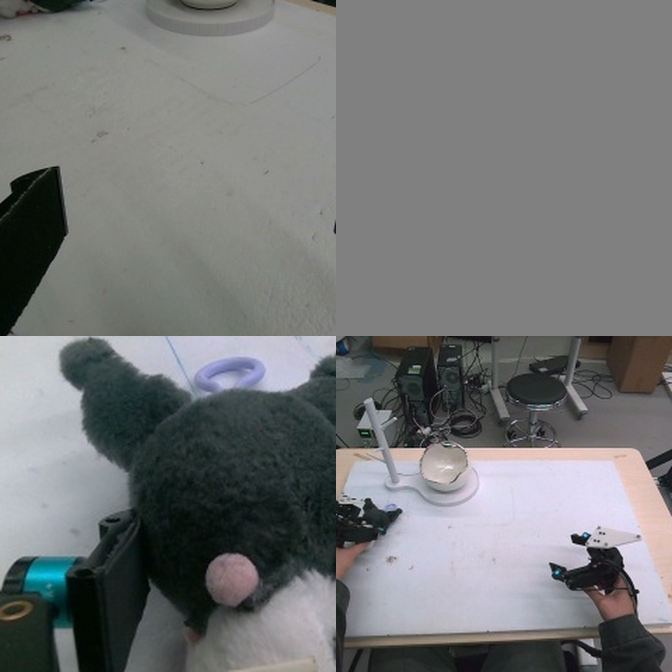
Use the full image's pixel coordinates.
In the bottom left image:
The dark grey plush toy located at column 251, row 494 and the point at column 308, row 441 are 0.018 meters apart.
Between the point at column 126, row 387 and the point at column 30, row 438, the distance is 0.078 meters.
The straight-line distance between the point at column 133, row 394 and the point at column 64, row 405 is 0.079 meters.
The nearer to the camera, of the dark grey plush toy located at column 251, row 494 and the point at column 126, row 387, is the dark grey plush toy located at column 251, row 494.
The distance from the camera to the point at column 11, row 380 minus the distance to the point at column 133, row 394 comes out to 0.080 meters.
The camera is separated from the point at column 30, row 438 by 0.158 meters.
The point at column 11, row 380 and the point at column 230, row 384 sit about 0.094 meters from each other.
